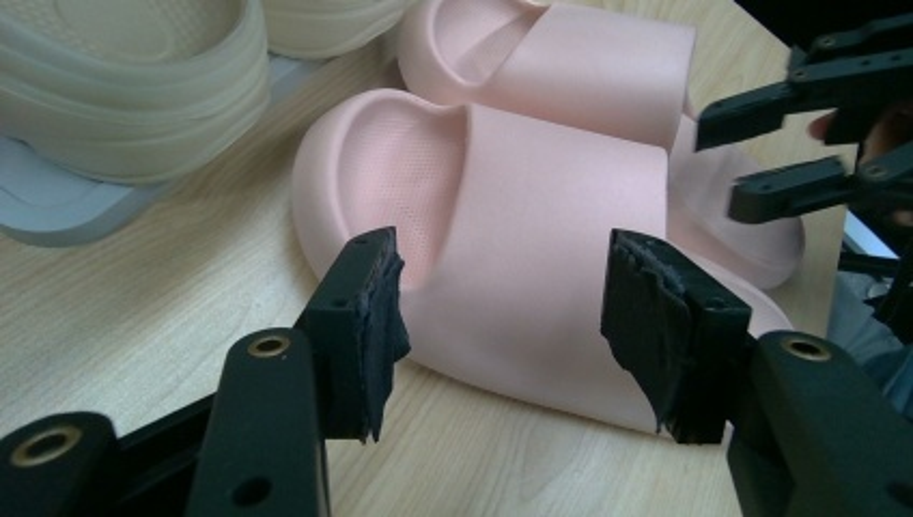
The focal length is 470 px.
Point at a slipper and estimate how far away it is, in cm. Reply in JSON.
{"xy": [504, 188], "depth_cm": 16.4}
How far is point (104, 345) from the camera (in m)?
0.156
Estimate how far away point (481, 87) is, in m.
0.210
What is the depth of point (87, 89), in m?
0.132
